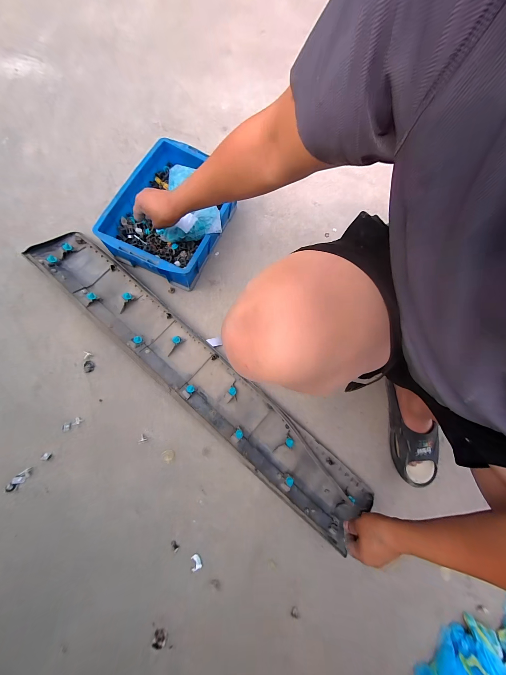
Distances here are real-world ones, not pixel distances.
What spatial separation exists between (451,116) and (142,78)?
3.399 ft

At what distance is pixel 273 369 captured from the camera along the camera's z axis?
0.655ft

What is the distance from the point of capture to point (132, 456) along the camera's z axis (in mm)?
527

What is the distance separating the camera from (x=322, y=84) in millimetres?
207

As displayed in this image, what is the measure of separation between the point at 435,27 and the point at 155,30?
1230 millimetres

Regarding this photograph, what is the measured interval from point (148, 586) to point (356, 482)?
0.518 metres

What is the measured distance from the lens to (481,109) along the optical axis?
5.04 inches

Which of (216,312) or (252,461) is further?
(216,312)

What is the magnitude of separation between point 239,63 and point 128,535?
4.841 ft

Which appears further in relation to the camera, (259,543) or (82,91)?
(82,91)

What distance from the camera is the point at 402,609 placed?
0.536 metres

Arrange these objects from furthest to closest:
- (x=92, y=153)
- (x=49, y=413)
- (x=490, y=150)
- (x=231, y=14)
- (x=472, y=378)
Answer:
(x=231, y=14)
(x=92, y=153)
(x=49, y=413)
(x=472, y=378)
(x=490, y=150)

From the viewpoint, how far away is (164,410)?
561mm

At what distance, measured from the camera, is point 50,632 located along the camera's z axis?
0.454 m

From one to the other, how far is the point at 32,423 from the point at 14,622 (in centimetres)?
36.9

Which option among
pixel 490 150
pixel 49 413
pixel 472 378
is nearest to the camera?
pixel 490 150

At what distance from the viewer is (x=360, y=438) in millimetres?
622

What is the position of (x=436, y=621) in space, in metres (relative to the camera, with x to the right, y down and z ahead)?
(0.419, 0.648, 0.532)

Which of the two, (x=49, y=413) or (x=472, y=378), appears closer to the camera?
(x=472, y=378)

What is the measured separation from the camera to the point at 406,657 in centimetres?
50.2

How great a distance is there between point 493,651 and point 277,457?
59.4 cm

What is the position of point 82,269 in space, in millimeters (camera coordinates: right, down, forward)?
(-425, -169, 579)

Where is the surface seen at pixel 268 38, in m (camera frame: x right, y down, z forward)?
(0.059, -1.150, 0.895)
